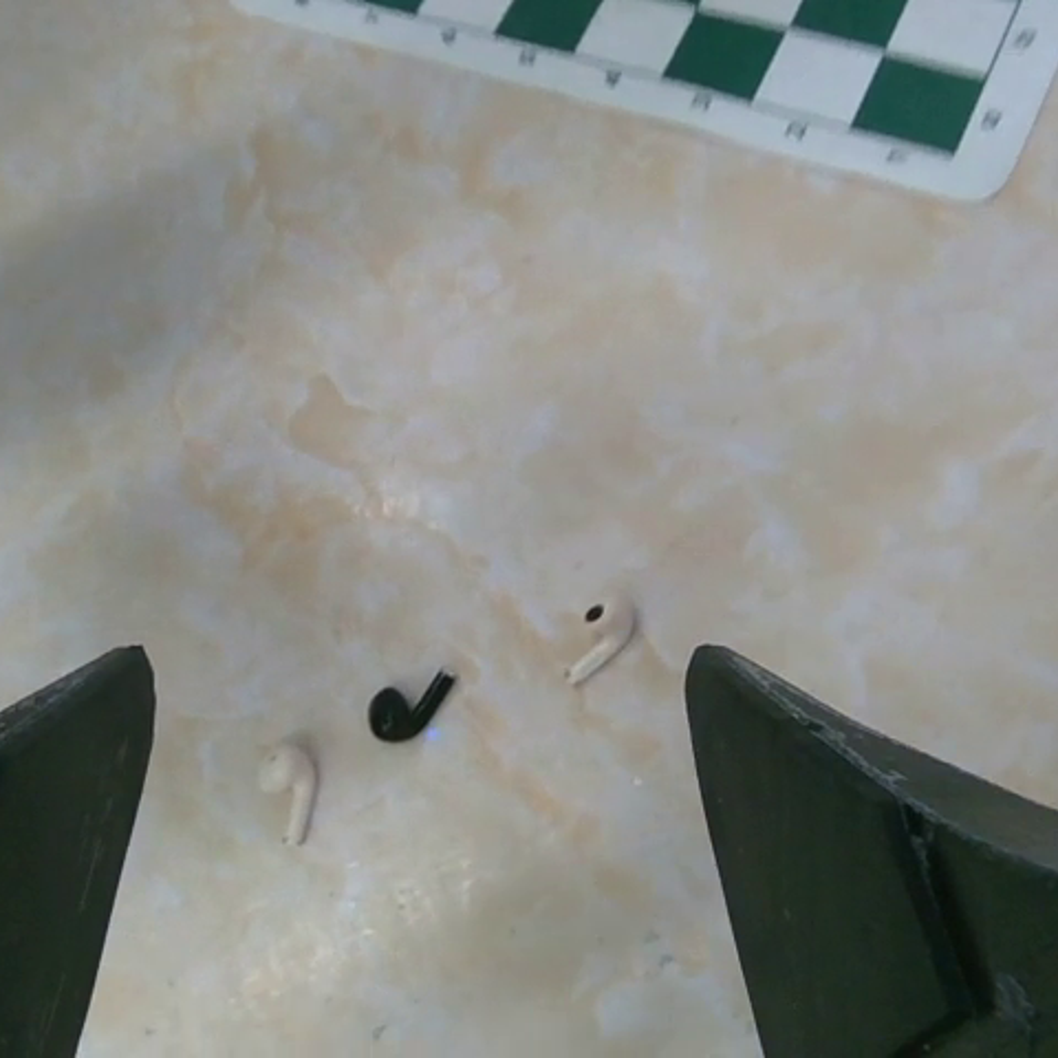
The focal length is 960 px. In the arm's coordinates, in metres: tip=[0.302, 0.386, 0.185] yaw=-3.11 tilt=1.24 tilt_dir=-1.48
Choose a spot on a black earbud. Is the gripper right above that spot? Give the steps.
Black earbud: at (395, 717)
Going straight down, the gripper lands at: (517, 787)
Offset right in the image ~ -0.038 m
Offset up in the image ~ 0.022 m
Image right, in the arm's axes = (cos(yaw), sin(yaw)) = (cos(-3.11), sin(-3.11)) = (-1.000, -0.032)
Image up, in the arm's axes = (-sin(yaw), cos(yaw)) = (0.032, -1.000)
Move = offset right * image right + offset up * image up = -0.038 * (-1.000, -0.032) + 0.022 * (0.032, -1.000) = (0.039, -0.021) m
Target = tip + move = (0.302, 0.386) + (0.039, -0.021) = (0.341, 0.365) m
Distance to move = sqrt(0.039**2 + (-0.021)**2) = 0.044 m
Lined up (within 0.02 m)? 0.044 >= 0.02, so no
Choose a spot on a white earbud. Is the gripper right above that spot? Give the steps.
White earbud: at (285, 772)
Going straight down, the gripper lands at: (517, 787)
Offset right in the image ~ -0.074 m
Offset up in the image ~ 0.005 m
Image right, in the arm's axes = (cos(yaw), sin(yaw)) = (cos(-3.11), sin(-3.11)) = (-1.000, -0.032)
Image up, in the arm's axes = (-sin(yaw), cos(yaw)) = (0.032, -1.000)
Move = offset right * image right + offset up * image up = -0.074 * (-1.000, -0.032) + 0.005 * (0.032, -1.000) = (0.074, -0.003) m
Target = tip + move = (0.302, 0.386) + (0.074, -0.003) = (0.376, 0.383) m
Distance to move = sqrt(0.074**2 + (-0.003)**2) = 0.074 m
Lined up (within 0.02 m)? 0.074 >= 0.02, so no
